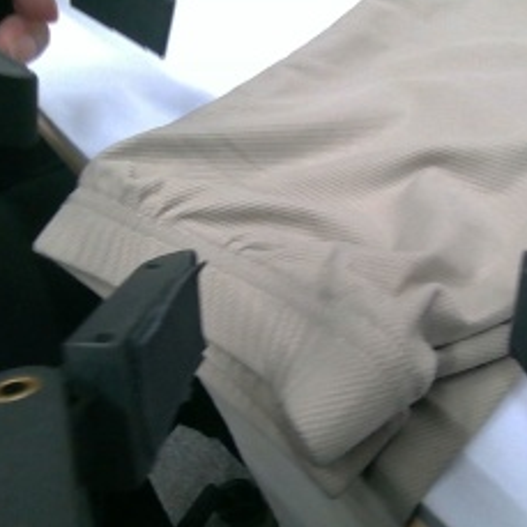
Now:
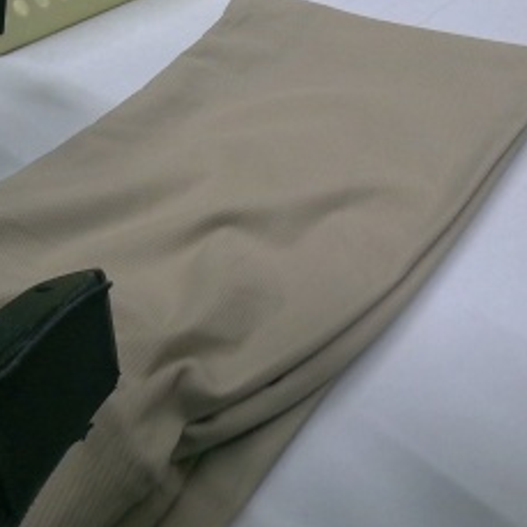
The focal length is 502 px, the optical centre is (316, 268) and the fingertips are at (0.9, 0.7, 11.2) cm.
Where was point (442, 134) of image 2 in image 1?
out of view
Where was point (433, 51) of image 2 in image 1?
out of view
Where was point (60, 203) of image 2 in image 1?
[266, 128]
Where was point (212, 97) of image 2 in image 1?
[399, 40]
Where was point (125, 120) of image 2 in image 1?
[316, 56]
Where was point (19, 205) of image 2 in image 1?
[230, 127]
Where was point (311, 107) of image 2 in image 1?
[507, 55]
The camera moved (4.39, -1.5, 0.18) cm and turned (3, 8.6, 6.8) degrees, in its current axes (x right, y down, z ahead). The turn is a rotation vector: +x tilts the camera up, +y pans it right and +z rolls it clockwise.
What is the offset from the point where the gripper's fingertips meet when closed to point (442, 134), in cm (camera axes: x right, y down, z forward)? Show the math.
Match in image 1: out of view, so can't triangulate
Depth by eye ≈ 21.9 cm
Right of the camera = (x − centre x) × depth ÷ focal length = (442 − 316) × 21.9 ÷ 502 = 5.5 cm
Down from the camera = (y − centre y) × depth ÷ focal length = (134 − 268) × 21.9 ÷ 502 = -5.8 cm
Offset = (right, down, depth) − fingertips = (5.5, -5.8, 21.9) − (0.9, 0.7, 11.2) = (4.6, -6.5, 10.7) cm
Is that point where the fingertips would close? no
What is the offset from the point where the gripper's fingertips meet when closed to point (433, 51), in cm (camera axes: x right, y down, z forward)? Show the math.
Match in image 1: out of view, so can't triangulate
Depth by eye ≈ 27.2 cm
Right of the camera = (x − centre x) × depth ÷ focal length = (433 − 316) × 27.2 ÷ 502 = 6.3 cm
Down from the camera = (y − centre y) × depth ÷ focal length = (51 − 268) × 27.2 ÷ 502 = -11.8 cm
Offset = (right, down, depth) − fingertips = (6.3, -11.8, 27.2) − (0.9, 0.7, 11.2) = (5.4, -12.5, 16.0) cm
Is that point where the fingertips would close? no
